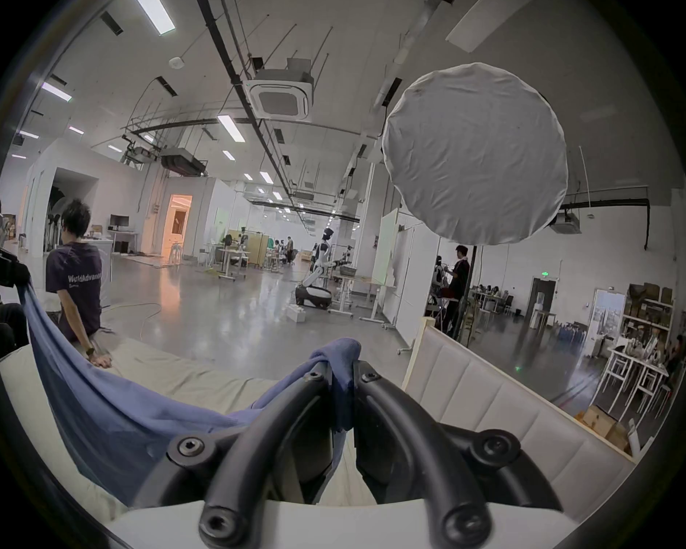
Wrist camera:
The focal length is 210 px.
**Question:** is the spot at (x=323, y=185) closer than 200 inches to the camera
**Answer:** no

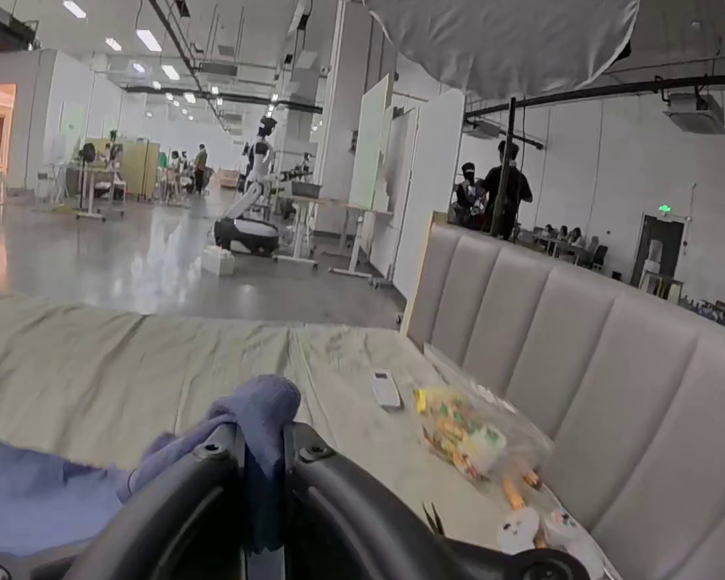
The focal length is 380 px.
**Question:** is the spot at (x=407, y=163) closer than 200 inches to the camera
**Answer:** yes

